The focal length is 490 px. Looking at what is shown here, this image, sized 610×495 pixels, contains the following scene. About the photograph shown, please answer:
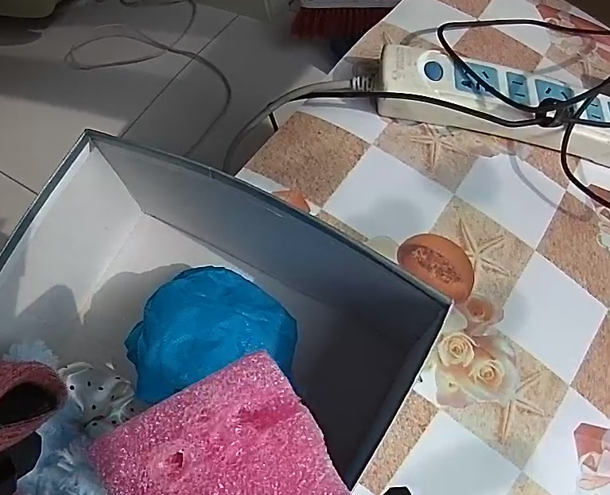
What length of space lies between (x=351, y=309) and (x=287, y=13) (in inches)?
43.75

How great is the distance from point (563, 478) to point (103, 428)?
0.274m

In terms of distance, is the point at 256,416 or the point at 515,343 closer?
the point at 256,416

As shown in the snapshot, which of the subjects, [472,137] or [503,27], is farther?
[503,27]

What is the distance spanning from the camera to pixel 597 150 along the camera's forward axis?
31.9 centimetres

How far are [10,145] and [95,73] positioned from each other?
284 millimetres

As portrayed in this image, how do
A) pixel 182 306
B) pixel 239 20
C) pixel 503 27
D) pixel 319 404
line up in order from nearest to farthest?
pixel 182 306 → pixel 319 404 → pixel 503 27 → pixel 239 20

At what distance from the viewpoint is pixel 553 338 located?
0.933 ft

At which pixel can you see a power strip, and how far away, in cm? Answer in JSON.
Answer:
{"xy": [518, 98], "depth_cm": 32.1}

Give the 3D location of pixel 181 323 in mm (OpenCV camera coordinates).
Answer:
(-57, 35, 222)

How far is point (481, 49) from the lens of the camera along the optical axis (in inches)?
14.95

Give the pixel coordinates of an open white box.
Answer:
(399, 336)

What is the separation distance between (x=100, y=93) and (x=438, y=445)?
1156 millimetres

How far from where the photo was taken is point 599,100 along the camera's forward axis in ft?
1.059

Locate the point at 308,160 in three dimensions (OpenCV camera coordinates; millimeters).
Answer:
(3, -61, 341)

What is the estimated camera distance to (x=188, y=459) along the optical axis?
0.314 ft

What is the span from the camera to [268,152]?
0.346m

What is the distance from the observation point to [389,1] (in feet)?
3.182

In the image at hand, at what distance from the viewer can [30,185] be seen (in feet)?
3.394
